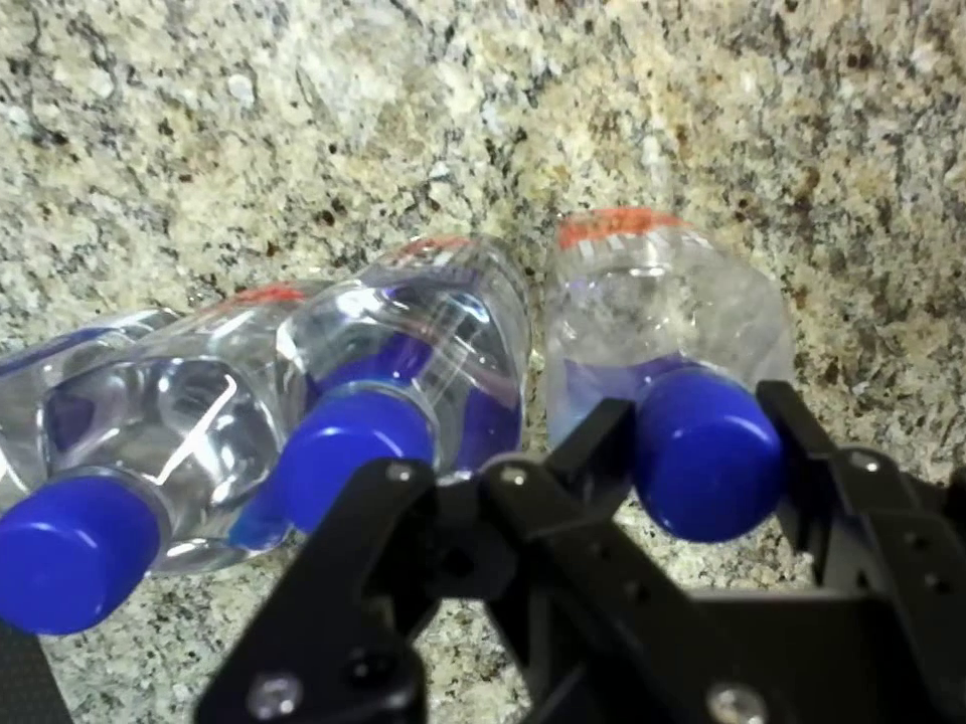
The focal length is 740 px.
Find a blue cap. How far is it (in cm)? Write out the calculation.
Pixel: (64, 554)
Edge pixels: (25, 500), (111, 611)
Size in the image = √((111 − 25)² + (611 − 500)²) = 140 px
Real size ≈ 2.9 cm
Distance from the camera = focal length × real size / size in the image = 740 × 2.9 / 140 = 15.3 cm
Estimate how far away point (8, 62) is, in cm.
29.2
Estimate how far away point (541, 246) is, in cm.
31.4
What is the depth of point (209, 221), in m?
0.310
